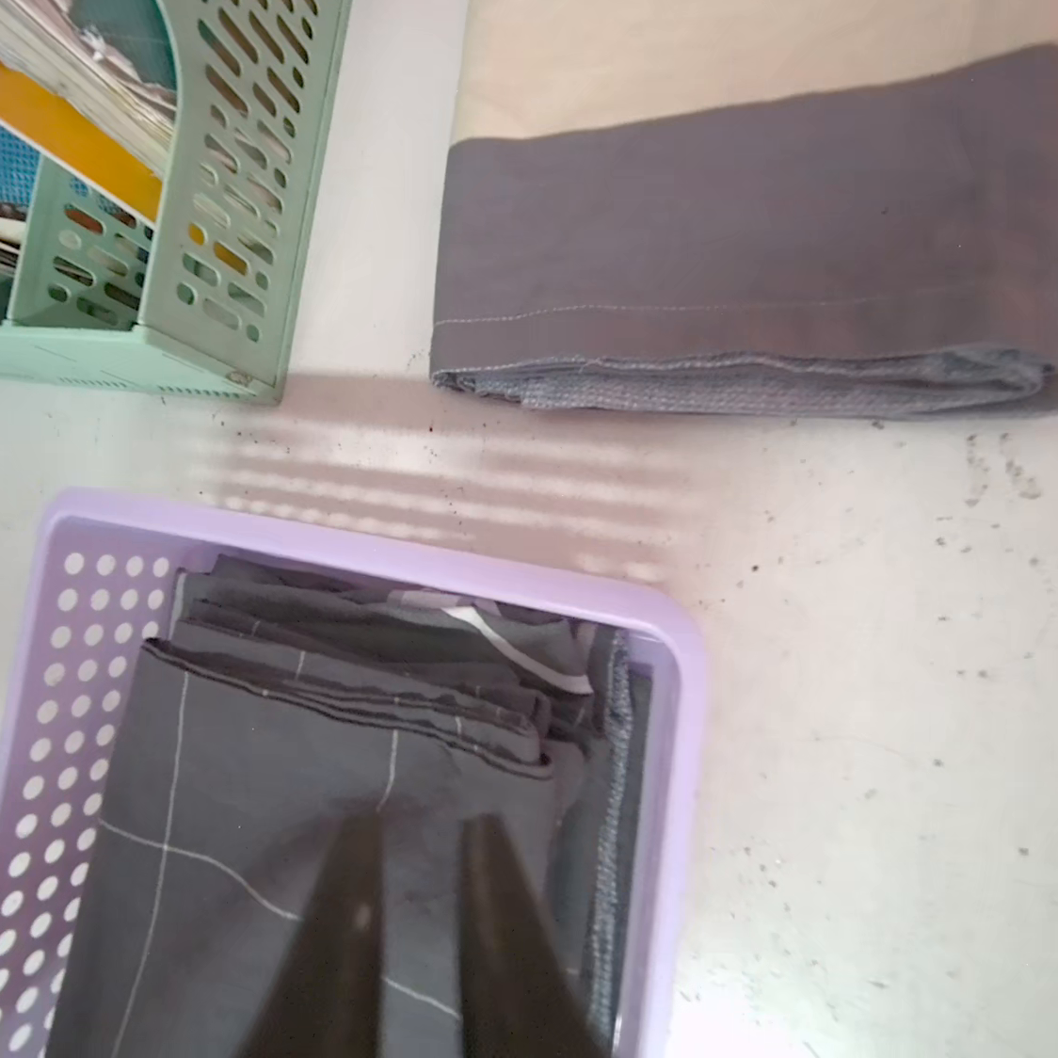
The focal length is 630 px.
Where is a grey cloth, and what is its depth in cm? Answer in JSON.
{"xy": [805, 255], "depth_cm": 21.8}
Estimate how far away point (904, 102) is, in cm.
21.6
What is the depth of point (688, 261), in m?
0.235
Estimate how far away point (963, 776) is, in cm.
19.8
